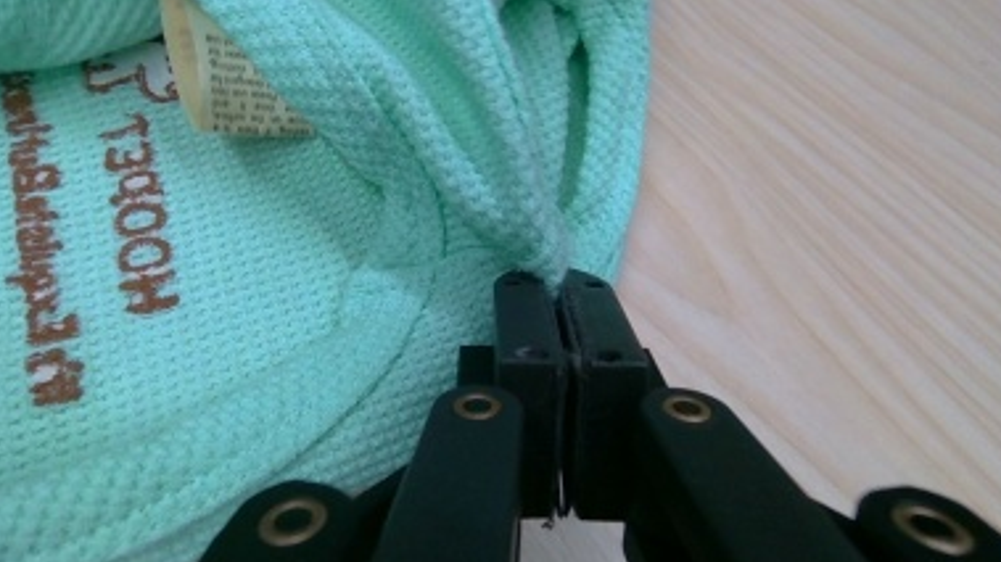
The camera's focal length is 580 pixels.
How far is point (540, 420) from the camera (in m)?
0.073
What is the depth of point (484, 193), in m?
0.101
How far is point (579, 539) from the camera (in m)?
0.107
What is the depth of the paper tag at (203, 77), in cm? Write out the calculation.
True span ≈ 1.3 cm
Edges: (181, 99), (237, 47)
Apparent span = √((237 - 181)² + (99 - 47)²) = 76 px
Distance = focal length × true span / apparent span = 580 × 1.3 / 76 = 9.9 cm
